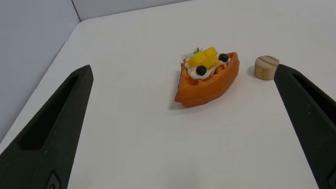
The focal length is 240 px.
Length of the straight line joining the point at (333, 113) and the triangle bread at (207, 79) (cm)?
22.2 centimetres.
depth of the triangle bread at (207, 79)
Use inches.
12.1 inches.
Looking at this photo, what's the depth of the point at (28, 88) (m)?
0.417 metres.
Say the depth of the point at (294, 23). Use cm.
43.6 centimetres.
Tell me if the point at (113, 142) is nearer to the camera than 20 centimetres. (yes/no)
No.
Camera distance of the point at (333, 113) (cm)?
8.8 centimetres.
